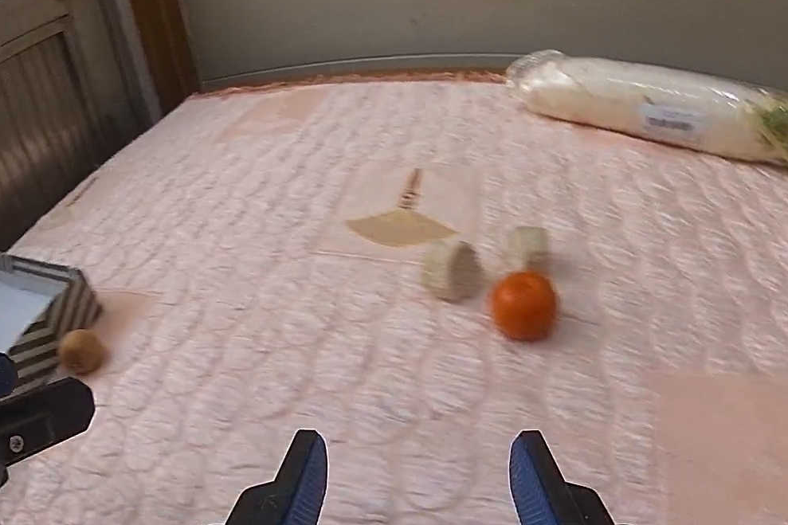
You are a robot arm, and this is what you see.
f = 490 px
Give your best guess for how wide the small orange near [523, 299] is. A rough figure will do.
33 mm.
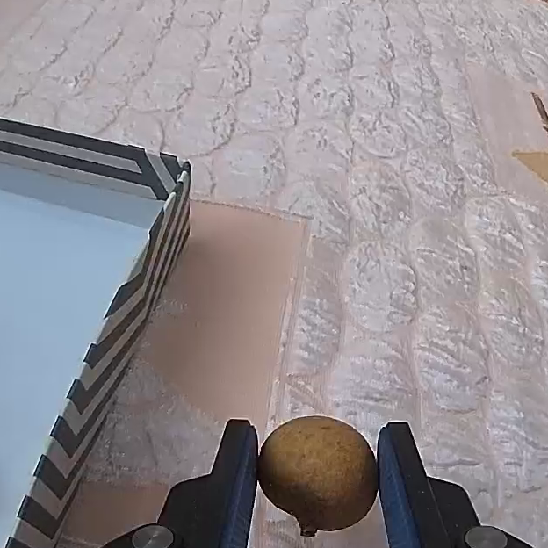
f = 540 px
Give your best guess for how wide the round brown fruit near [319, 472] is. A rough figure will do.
27 mm.
